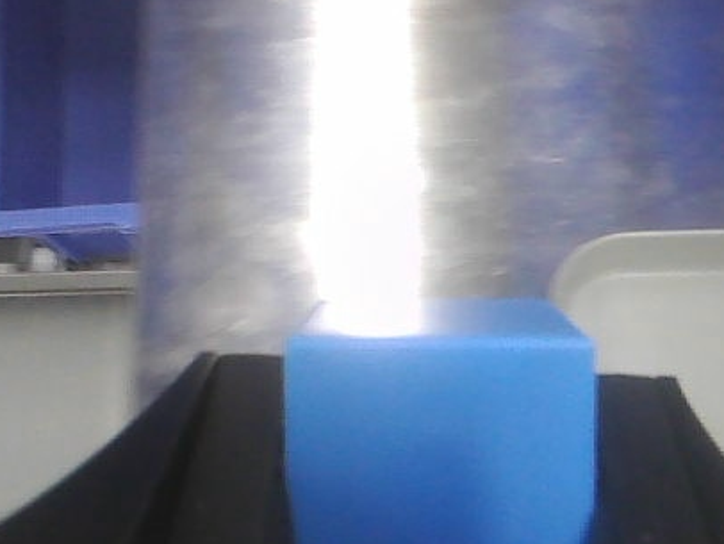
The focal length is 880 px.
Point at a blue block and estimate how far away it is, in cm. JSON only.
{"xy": [441, 441], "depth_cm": 9.4}
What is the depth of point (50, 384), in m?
1.09
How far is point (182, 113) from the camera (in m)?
0.34
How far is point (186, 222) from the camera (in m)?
0.33
